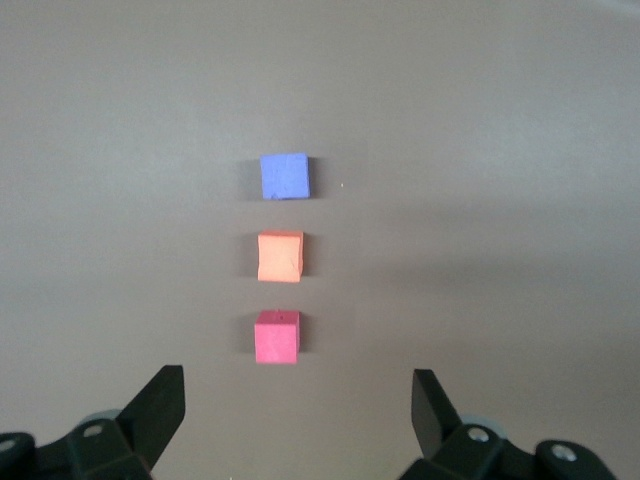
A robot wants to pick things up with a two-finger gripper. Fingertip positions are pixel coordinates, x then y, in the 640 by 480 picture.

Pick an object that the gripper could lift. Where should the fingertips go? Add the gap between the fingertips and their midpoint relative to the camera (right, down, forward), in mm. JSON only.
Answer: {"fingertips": [[251, 335], [304, 335]], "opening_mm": 80, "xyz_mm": [-69, 139, 590]}

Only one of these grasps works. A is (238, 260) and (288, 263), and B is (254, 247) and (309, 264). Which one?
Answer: B

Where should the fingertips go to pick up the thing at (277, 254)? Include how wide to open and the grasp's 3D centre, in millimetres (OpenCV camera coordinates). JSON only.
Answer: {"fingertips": [[255, 253], [309, 255]], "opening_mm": 79, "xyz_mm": [-60, 15, 573]}

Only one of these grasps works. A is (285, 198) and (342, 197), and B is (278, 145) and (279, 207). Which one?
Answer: B

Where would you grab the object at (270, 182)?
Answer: [[258, 177], [316, 176]]

